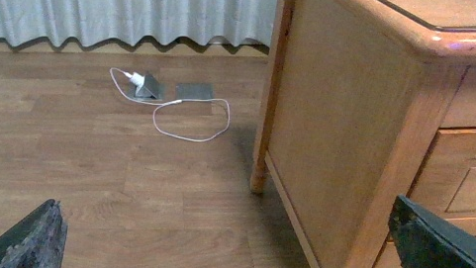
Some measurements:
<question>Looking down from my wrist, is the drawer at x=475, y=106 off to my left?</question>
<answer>No.</answer>
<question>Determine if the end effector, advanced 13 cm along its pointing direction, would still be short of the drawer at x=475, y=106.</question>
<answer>Yes.</answer>
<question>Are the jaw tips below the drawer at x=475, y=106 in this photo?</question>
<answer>Yes.</answer>
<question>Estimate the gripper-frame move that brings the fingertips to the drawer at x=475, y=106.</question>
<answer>Right by 25.0 cm, then down by 8.1 cm, then forward by 23.6 cm.</answer>
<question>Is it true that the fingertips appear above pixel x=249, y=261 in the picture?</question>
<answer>Yes.</answer>
